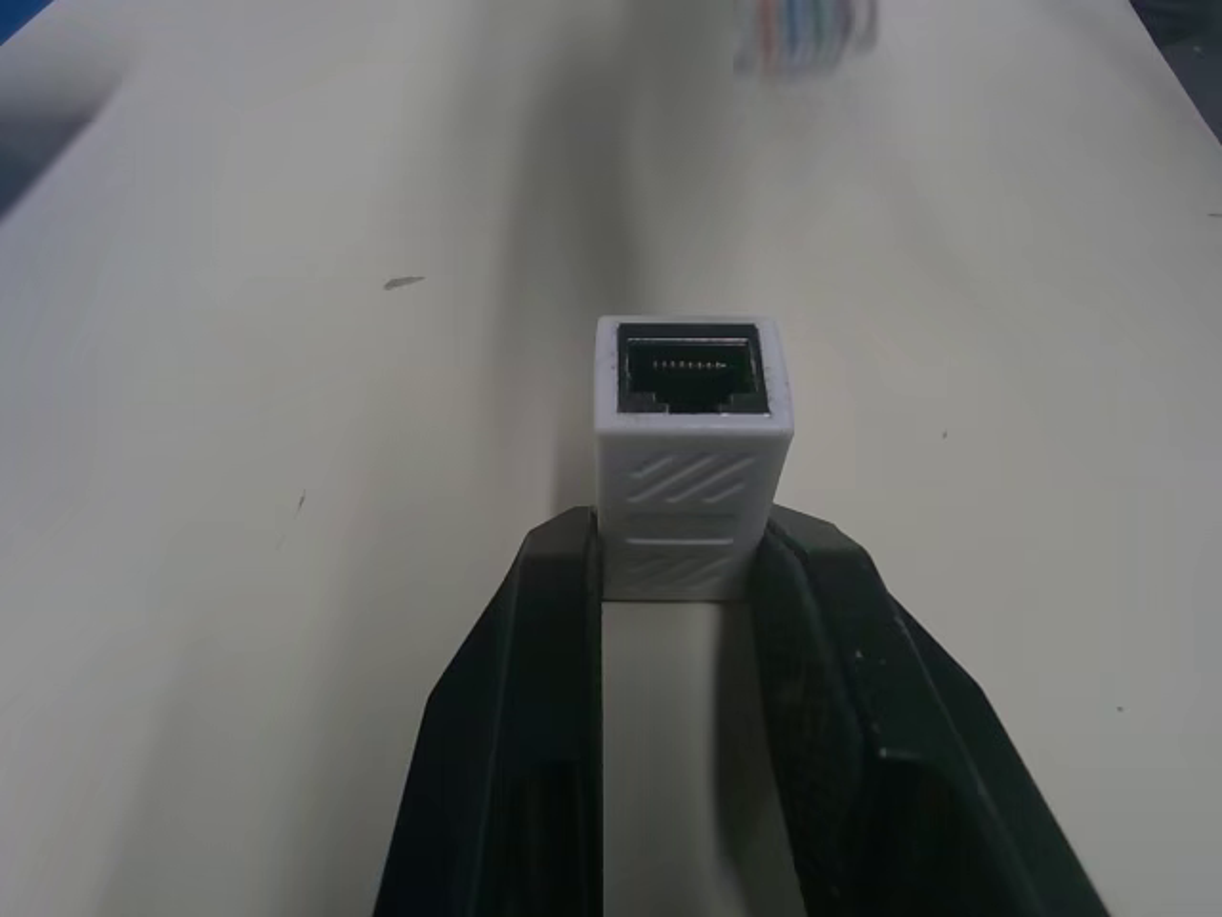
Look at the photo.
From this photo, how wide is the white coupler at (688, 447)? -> I'd say 1.9 centimeters.
